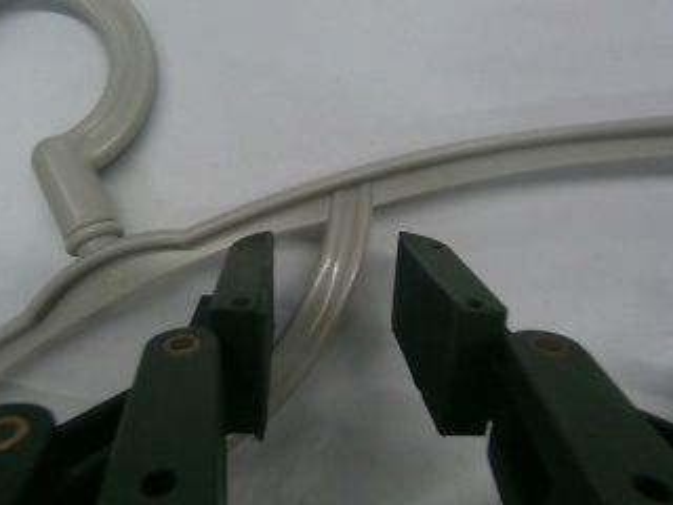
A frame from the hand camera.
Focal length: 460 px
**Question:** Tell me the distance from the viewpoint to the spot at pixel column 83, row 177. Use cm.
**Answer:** From the lens, the spot at pixel column 83, row 177 is about 10.3 centimeters away.

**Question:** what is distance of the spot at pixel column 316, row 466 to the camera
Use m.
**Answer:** Relative to the camera, the spot at pixel column 316, row 466 sits at a depth of 0.117 meters.

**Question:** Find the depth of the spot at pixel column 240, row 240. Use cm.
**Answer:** From the lens, the spot at pixel column 240, row 240 is about 9.0 centimeters away.

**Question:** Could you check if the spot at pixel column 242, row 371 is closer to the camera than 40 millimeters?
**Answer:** no

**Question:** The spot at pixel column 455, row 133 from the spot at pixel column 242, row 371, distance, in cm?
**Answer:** The segment joining the spot at pixel column 455, row 133 and the spot at pixel column 242, row 371 has a length of 8.8 centimeters.

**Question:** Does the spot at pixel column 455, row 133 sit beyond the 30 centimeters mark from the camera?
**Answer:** no

